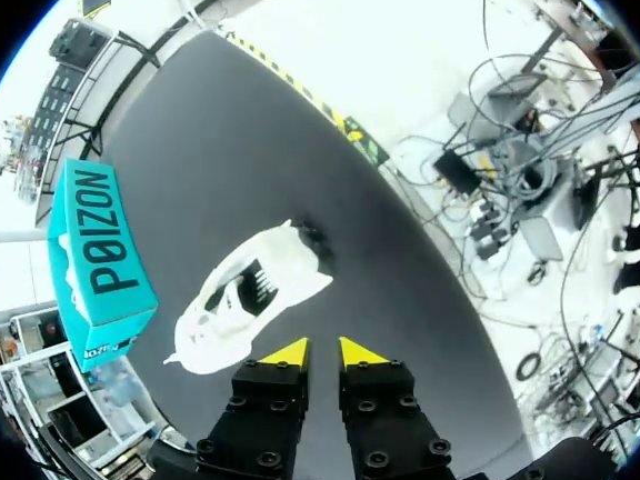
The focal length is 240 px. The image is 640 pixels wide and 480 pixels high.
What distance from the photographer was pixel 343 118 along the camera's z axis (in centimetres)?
103.4

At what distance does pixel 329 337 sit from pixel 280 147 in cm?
26.2

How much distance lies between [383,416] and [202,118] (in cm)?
45.1

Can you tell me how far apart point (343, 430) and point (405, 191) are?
0.903m

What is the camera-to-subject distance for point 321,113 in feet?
0.955

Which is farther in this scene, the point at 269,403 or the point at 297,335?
the point at 297,335

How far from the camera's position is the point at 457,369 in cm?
24.6

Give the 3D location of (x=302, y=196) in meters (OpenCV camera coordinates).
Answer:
(-0.022, -0.056, 0.294)

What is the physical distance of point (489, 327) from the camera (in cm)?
89.4

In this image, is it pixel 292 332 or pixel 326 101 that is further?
pixel 326 101

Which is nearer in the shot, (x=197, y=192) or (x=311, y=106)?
(x=311, y=106)

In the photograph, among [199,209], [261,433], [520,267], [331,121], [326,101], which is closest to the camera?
[261,433]

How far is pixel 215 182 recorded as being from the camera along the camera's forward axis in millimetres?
325

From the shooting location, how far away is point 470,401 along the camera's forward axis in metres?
0.237

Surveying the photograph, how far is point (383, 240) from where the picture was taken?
10.70 inches

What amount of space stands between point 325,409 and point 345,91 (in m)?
1.267

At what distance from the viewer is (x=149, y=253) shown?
361 millimetres

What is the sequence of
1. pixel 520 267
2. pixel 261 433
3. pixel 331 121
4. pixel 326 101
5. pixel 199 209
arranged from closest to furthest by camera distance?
1. pixel 261 433
2. pixel 331 121
3. pixel 199 209
4. pixel 520 267
5. pixel 326 101

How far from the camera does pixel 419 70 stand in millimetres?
943

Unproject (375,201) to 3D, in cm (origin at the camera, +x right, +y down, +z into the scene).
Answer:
(6.6, -4.6, 27.4)

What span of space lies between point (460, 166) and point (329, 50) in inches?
39.36

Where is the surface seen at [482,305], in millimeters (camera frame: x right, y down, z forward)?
(781, 304, 899)

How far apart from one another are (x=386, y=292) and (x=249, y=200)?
21.6 centimetres
